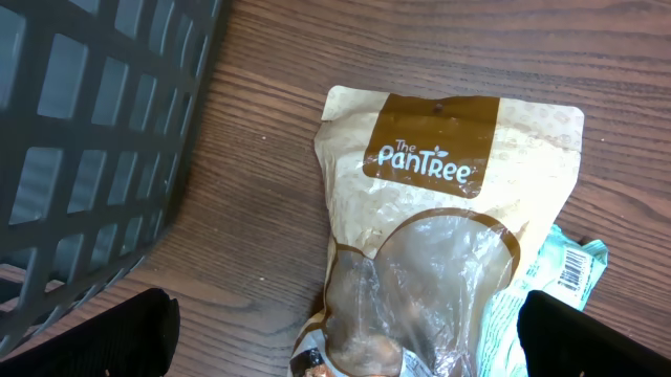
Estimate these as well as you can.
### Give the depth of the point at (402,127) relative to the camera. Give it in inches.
About 8.3 in.

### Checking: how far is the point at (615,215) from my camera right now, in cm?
Somewhere near 23.5 cm.

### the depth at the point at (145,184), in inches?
Roughly 7.1 in from the viewpoint.

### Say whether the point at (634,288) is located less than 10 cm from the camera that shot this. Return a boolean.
False

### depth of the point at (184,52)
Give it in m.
0.180 m, roughly.

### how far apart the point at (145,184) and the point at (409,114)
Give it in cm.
Around 15.8 cm, point to point.

